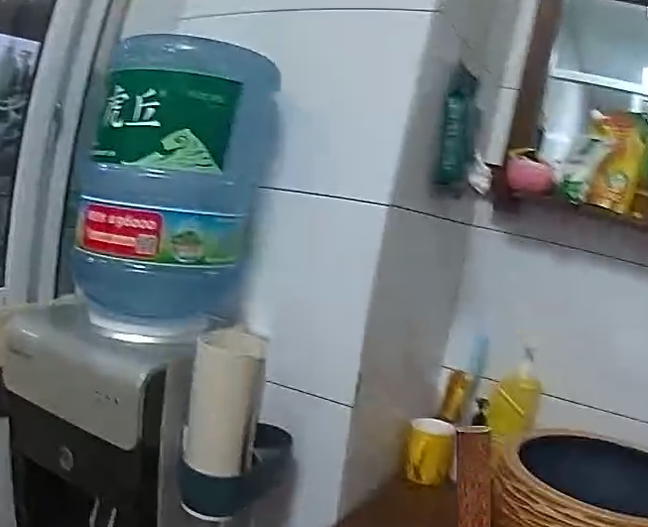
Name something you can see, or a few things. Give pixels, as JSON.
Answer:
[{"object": "woven basin", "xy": [607, 512]}, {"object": "water dispenser", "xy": [116, 477]}]

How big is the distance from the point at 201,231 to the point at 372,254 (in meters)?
0.243

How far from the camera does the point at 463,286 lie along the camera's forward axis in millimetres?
1207

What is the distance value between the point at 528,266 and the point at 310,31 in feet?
2.007

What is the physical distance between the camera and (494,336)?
117.4 centimetres

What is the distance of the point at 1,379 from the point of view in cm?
87.1

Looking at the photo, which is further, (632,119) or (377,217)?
(632,119)

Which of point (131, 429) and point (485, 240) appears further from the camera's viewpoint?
point (485, 240)

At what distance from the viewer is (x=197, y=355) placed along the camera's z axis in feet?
2.429

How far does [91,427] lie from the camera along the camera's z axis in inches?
29.22

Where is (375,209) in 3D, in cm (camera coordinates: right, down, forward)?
(7.1, -7.6, 86.8)

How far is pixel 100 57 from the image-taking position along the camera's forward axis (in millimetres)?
955

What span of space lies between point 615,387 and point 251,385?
28.52 inches

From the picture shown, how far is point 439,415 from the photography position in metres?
1.156

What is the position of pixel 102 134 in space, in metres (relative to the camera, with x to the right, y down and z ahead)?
(-0.305, -0.185, 0.785)

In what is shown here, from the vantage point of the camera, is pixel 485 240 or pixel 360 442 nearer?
pixel 360 442

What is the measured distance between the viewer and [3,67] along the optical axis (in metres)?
0.859

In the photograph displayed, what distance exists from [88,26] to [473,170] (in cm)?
69.2
